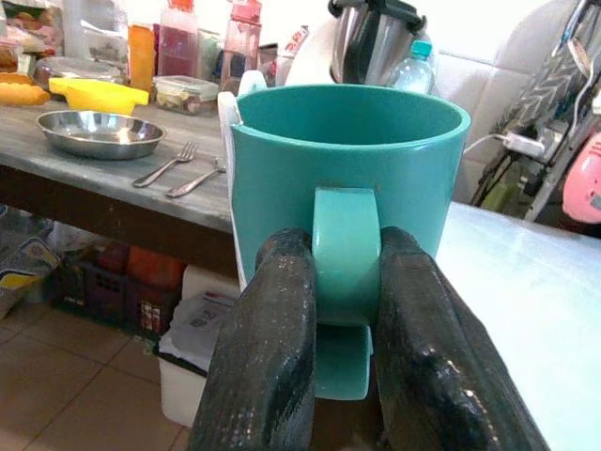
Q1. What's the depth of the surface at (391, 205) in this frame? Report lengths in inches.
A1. Depth: 4.0 in.

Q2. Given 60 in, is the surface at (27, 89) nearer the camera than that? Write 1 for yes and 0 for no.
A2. 1

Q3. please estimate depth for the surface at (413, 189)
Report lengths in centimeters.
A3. 10.1 cm from the camera.

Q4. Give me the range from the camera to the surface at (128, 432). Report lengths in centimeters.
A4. Estimated at 90.2 cm.

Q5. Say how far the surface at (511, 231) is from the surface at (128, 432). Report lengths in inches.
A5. About 36.9 in.

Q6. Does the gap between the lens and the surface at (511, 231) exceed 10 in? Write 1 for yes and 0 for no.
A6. 1

